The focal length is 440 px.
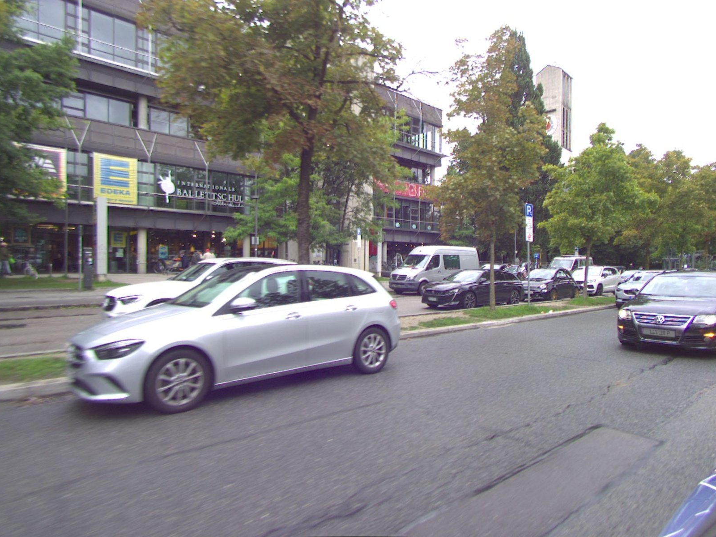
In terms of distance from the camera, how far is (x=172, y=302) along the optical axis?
19.1 ft

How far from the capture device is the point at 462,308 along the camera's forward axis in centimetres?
1579

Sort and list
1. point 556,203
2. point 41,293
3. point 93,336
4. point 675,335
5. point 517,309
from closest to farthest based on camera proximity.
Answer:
point 93,336, point 675,335, point 517,309, point 41,293, point 556,203

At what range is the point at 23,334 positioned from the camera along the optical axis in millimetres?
9502

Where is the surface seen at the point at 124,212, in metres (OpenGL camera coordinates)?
(-15.24, 3.49, -28.89)

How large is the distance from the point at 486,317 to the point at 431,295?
3.01m

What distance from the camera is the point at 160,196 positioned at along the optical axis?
1226 inches

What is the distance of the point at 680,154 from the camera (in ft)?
70.4

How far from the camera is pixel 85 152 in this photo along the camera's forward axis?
2737cm

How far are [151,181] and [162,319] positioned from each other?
2897 cm

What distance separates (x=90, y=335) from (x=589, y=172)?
726 inches

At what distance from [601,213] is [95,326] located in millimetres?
17925

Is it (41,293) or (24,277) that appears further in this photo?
(24,277)

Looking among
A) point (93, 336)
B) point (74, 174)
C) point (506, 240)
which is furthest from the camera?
point (506, 240)

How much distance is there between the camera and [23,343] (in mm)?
8452

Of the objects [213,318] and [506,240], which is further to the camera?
[506,240]

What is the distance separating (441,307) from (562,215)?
6285 millimetres

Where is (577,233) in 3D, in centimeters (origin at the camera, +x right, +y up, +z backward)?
(883, 136, -1783)

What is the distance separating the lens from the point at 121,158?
28092 millimetres

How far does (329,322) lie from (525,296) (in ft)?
43.9

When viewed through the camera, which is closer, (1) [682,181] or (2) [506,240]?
(1) [682,181]

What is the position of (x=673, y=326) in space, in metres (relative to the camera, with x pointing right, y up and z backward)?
(5.41, -0.96, -7.63)

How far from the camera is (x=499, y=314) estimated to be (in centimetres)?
1291
